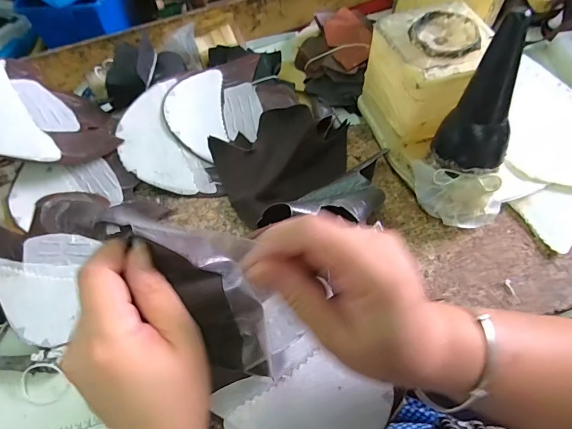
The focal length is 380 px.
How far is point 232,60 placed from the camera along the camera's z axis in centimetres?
56.6

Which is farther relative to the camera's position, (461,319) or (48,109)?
(48,109)

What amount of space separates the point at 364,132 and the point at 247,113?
158mm

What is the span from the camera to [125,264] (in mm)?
198

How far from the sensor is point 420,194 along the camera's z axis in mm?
444

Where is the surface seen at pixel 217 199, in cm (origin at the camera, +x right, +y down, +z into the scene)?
(-8.5, -1.7, 46.8)

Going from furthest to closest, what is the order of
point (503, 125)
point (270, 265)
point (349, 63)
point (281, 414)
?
point (349, 63) > point (503, 125) > point (281, 414) > point (270, 265)

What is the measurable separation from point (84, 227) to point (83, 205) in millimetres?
26

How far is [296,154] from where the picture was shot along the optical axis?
0.457m

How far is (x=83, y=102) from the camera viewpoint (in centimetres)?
51.9

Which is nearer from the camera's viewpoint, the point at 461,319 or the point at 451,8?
the point at 461,319

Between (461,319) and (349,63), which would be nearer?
(461,319)

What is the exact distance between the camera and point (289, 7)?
603 mm

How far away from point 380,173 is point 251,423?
0.328m

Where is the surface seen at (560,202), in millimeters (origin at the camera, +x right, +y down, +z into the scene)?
(306, -11, 447)

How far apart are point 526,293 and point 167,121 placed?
0.456m

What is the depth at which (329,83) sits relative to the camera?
55.8cm

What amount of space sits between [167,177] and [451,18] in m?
0.361

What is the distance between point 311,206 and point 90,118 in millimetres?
324

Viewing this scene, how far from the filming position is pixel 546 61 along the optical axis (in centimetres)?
61.4

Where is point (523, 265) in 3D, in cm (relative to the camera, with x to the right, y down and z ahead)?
(25.7, 5.8, 42.4)

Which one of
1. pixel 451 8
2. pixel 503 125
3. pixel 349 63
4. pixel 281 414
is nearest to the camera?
pixel 281 414

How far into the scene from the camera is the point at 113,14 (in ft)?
3.909
